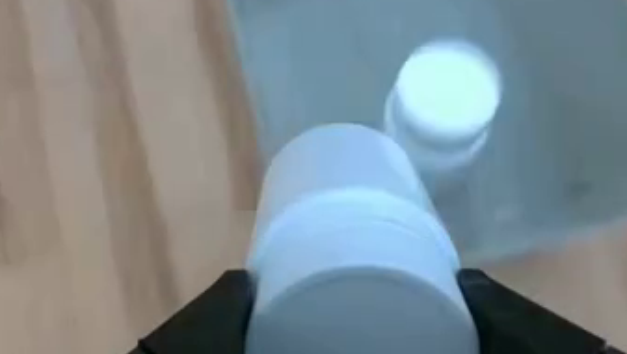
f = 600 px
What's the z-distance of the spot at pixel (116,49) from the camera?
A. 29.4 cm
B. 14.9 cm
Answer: A.
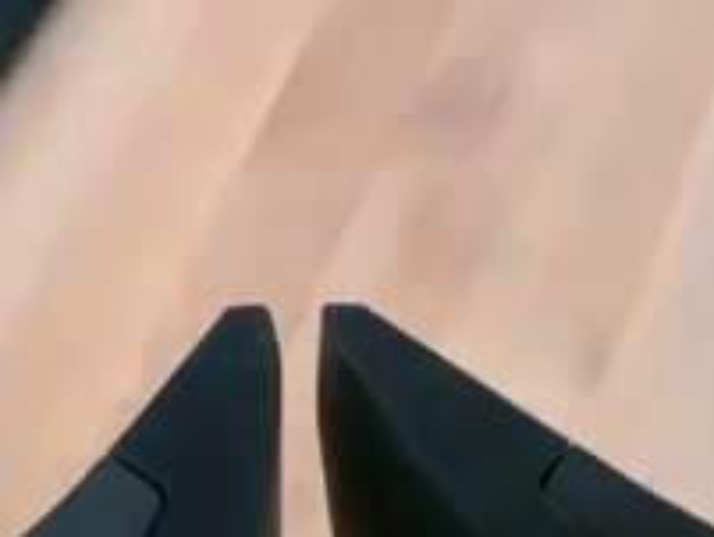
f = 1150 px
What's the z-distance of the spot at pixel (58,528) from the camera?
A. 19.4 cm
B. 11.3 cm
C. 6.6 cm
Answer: C.
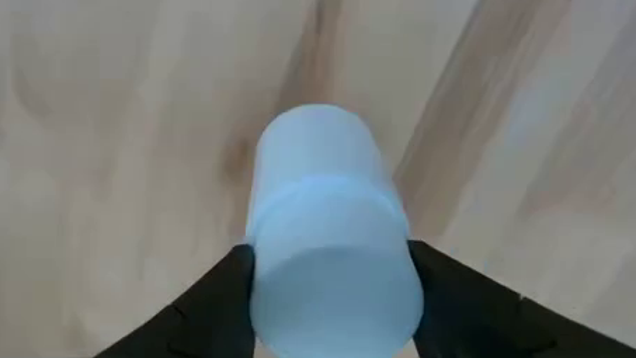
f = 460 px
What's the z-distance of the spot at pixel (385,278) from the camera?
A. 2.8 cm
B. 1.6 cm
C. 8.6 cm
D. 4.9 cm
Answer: C.
